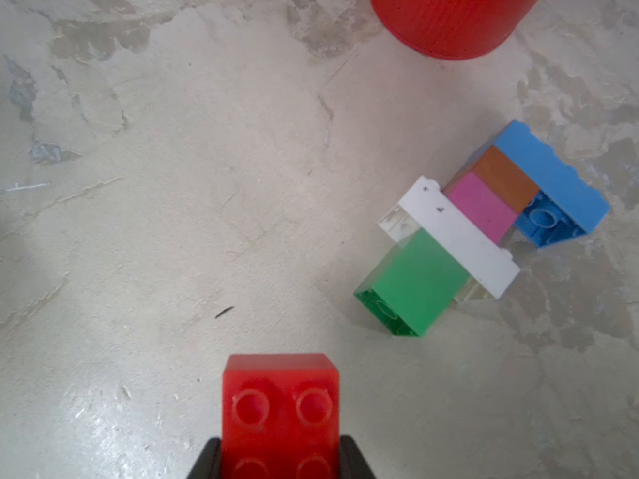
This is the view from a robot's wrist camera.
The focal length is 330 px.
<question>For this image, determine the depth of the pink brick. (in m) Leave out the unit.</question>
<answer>0.162</answer>
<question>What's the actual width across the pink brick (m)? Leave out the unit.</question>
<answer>0.018</answer>
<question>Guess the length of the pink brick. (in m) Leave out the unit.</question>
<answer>0.033</answer>
